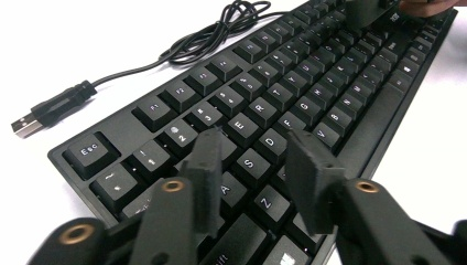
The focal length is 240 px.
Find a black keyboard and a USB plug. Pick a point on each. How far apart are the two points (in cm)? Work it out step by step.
Black keyboard: pixel (319, 77), depth ≈ 17.9 cm
USB plug: pixel (51, 110), depth ≈ 13.5 cm
Offset in the image plane ≈ 17.1 cm
Depth offset = 17.9 - 13.5 = 4.4 cm
Straight-line distance = sqrt(offset in the image plane^2 + depth offset^2) = sqrt(17.1^2 + 4.4^2) = 17.7 cm
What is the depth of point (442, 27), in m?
0.261
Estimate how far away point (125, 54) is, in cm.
18.4
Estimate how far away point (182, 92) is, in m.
0.141
